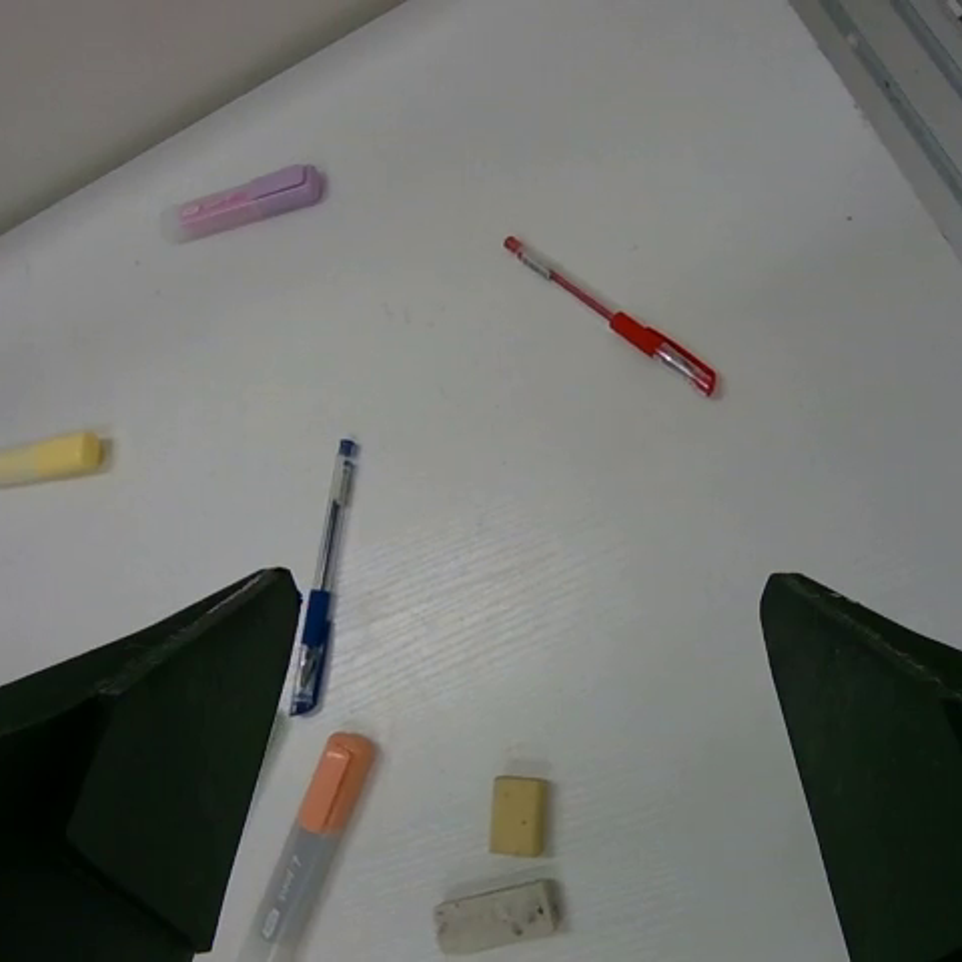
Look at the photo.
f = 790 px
If the red pen located at column 612, row 317 started tipping sideways toward the blue pen located at column 323, row 582, which side of the red pen located at column 612, row 317, right or left as the camera sees it, would need a brace? Answer: left
Which of the red pen located at column 612, row 317 or the blue pen located at column 323, row 582 sits with a smaller gap to the image's upper border? Answer: the red pen
If a loop walks image rows from top to bottom, which of the red pen located at column 612, row 317 or the blue pen located at column 323, row 582 does it hit first? Answer: the red pen
If the photo were rotated 180 degrees, would the red pen located at column 612, row 317 be to the right or left of the blue pen located at column 323, row 582? Answer: left
If something struck the orange-capped highlighter located at column 311, row 844 on its left as seen in the photo, would the orange-capped highlighter located at column 311, row 844 move toward the edge or the middle of the frame? Answer: the middle
